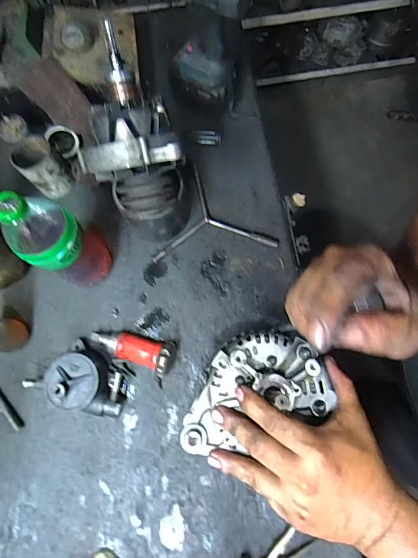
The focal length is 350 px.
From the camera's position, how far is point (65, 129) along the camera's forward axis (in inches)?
24.16

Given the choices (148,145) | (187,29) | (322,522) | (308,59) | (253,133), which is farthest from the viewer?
(308,59)

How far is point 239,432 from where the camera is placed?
362 mm

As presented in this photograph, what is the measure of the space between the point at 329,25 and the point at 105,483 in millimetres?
1733

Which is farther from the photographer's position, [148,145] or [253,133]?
[253,133]

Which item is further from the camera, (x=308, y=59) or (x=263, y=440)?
(x=308, y=59)

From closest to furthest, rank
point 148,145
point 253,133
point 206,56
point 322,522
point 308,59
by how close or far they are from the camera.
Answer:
point 322,522 < point 148,145 < point 206,56 < point 253,133 < point 308,59

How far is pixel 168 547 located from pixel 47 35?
33.26 inches

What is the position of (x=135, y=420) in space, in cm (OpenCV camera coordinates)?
(-11.0, 20.3, 56.7)

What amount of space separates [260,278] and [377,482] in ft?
1.052

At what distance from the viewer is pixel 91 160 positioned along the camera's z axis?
1.346ft

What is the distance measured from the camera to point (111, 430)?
1.859 ft

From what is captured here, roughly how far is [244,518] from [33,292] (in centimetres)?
46.9

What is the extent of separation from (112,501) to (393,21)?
1861mm

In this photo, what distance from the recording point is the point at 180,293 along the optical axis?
1.971 ft

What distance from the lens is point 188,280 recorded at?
1.983ft

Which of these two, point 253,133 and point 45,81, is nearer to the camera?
point 45,81

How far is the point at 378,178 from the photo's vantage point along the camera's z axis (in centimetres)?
153.3

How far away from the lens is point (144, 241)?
0.612 metres

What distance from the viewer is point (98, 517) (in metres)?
0.548

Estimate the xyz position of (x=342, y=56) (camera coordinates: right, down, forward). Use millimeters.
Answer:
(625, -1051, 1460)

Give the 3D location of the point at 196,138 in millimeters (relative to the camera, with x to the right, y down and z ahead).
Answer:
(-24, -277, 629)

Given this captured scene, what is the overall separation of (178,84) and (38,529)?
74.2 cm
